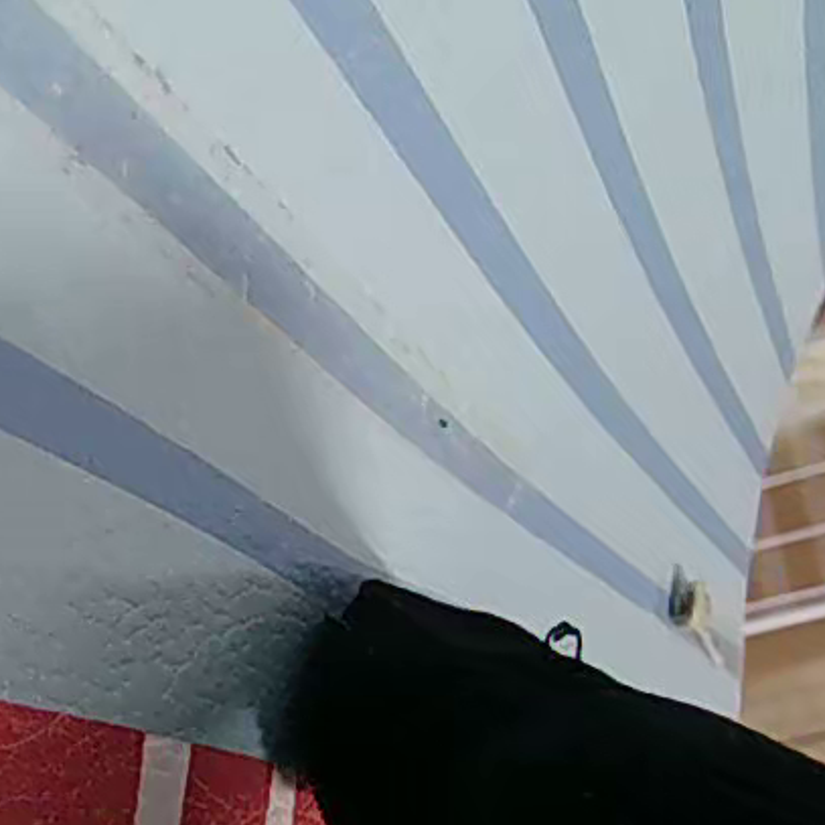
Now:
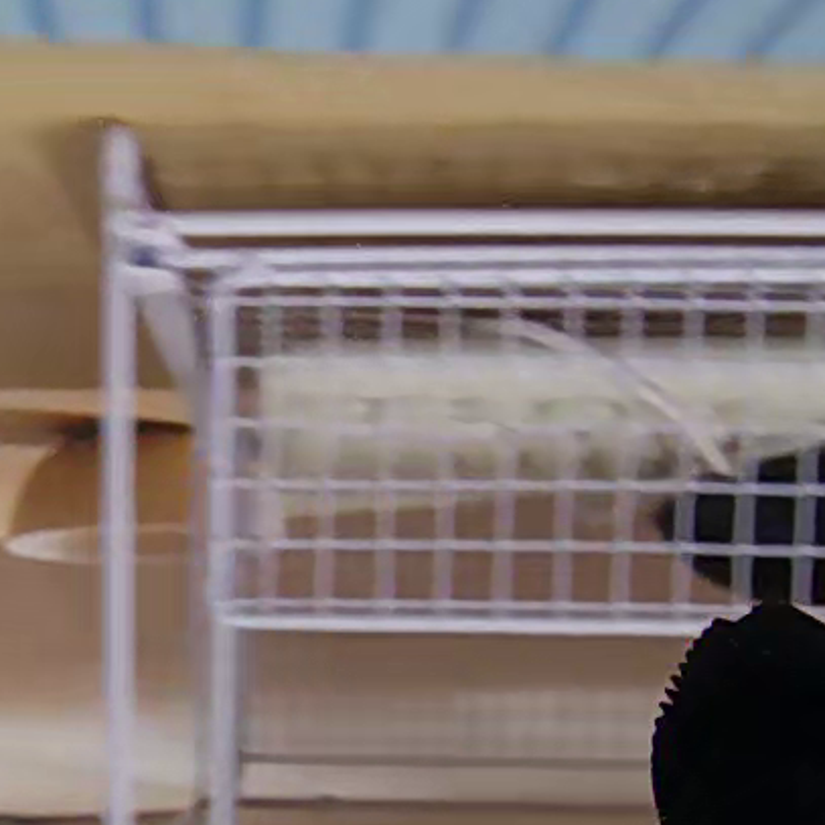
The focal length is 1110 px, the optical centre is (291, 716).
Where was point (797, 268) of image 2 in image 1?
out of view
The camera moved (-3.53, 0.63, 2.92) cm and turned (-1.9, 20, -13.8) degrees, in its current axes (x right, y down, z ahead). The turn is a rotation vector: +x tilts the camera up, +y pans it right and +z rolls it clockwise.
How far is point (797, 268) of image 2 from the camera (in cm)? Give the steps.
In image 1: out of view, so can't triangulate
Depth by eye ≈ 23.2 cm
